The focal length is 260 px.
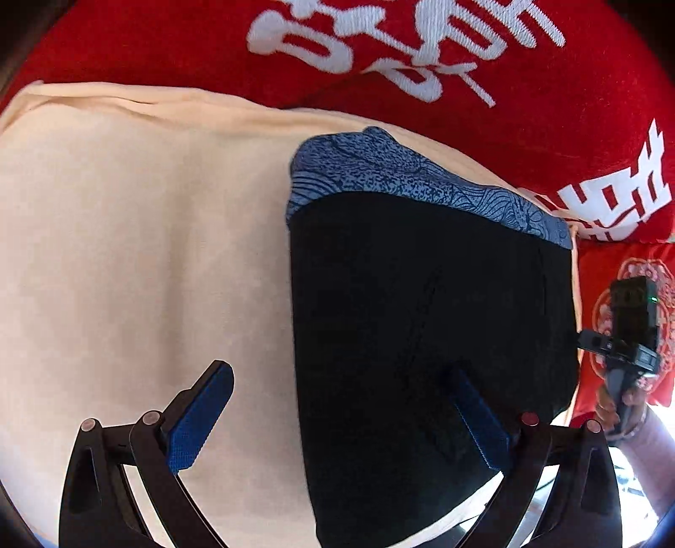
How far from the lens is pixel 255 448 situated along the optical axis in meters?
0.145

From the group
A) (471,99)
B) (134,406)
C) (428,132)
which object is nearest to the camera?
(134,406)

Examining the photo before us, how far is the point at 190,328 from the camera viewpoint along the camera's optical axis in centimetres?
13.6

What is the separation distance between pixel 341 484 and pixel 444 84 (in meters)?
0.230

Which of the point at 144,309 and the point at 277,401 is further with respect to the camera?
the point at 277,401

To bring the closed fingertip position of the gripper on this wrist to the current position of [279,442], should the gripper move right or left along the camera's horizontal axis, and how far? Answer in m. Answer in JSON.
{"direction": "left", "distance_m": 0.041}

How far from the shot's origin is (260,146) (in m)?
0.153

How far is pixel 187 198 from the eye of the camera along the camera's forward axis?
0.136 metres

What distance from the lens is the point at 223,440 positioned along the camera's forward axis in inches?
5.43

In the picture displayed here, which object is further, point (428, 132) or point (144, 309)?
point (428, 132)

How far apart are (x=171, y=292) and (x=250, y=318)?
2.06 inches

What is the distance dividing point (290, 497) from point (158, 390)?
0.398ft

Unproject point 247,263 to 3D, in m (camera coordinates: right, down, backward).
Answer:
(-0.056, -0.015, -0.151)

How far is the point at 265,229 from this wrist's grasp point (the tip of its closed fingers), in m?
0.089

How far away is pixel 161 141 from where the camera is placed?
125 mm

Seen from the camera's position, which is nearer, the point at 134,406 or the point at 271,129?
the point at 134,406

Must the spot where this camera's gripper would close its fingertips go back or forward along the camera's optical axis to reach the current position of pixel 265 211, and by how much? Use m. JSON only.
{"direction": "forward", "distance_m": 0.024}

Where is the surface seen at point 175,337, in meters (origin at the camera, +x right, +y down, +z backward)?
(-0.098, 0.029, -0.132)

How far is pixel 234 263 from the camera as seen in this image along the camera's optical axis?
0.486 feet

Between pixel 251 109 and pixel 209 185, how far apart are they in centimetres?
6.2

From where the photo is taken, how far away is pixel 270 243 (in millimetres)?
156

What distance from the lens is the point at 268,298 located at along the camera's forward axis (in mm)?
155

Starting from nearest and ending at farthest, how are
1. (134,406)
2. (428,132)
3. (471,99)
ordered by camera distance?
(134,406)
(471,99)
(428,132)

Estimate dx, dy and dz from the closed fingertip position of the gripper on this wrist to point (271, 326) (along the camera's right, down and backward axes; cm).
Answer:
(-4.2, -1.1, -2.5)

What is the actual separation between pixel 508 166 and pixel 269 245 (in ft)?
0.801

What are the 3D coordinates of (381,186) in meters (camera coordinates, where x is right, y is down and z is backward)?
(0.018, -0.045, -0.108)

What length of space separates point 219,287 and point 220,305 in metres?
0.011
